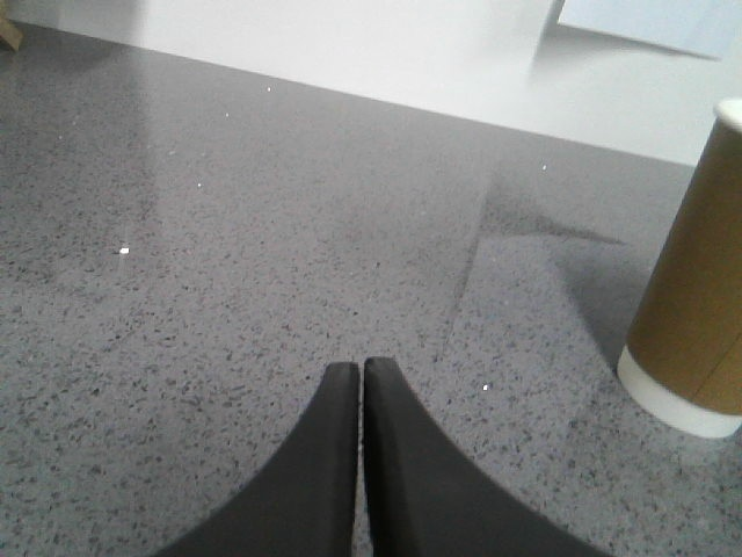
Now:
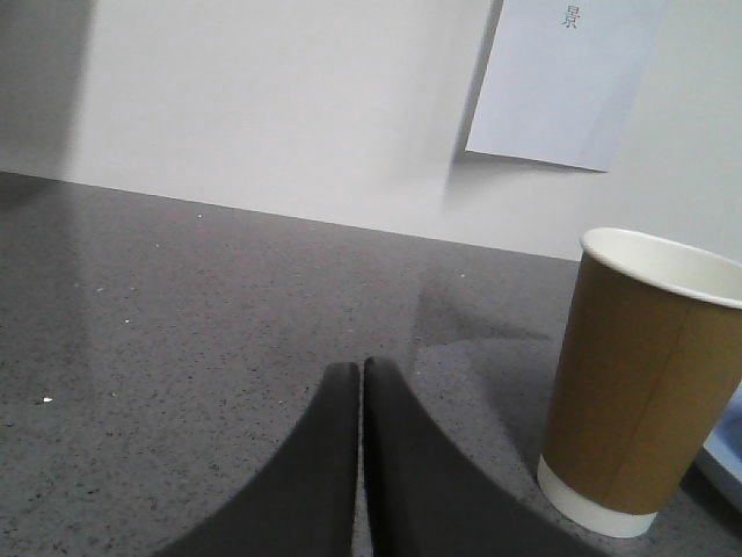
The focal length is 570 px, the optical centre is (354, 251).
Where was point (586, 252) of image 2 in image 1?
[719, 121]
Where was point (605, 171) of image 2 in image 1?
[719, 58]
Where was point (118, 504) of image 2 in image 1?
[194, 352]
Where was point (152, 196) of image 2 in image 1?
[221, 67]
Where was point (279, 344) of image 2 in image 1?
[351, 219]
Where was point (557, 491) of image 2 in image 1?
[639, 385]
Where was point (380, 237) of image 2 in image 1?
[457, 123]
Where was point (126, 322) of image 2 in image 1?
[199, 185]
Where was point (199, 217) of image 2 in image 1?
[269, 91]
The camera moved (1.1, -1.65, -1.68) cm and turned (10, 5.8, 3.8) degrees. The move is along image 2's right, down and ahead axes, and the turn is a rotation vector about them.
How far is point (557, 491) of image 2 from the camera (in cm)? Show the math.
Same point in image 1: (639, 385)
Lens distortion: small
With the camera's turn undone = (639, 385) rotated by (-10, -5.8, -3.8) degrees = (595, 469)
Parallax in x = 595 - 557 = 38 px
Pixels from centre = 595 - 354 = 241 px
Depth = (focal length * move right - pixels from centre * move ahead) / parallax = (570 * 1.1 - 241 * (-1.68)) / 38 = (627 - (-404.88)) / 38 = 1031.88 / 38 = 27.2 cm
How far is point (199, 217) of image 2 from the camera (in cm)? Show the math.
Same point in image 1: (269, 91)
Lens distortion: small
With the camera's turn undone = (269, 91) rotated by (-10, -5.8, -3.8) degrees = (205, 200)
Parallax in y = 200 - 217 = -17 px
Pixels from centre = 200 - 251 = -51 px
Depth = (focal length * move down - pixels from centre * move ahead) / parallax = (570 * (-1.65) - (-51) * (-1.68)) / (-17) = (-940.5 - 85.68) / (-17) = -1026.18 / (-17) = 60.4 cm
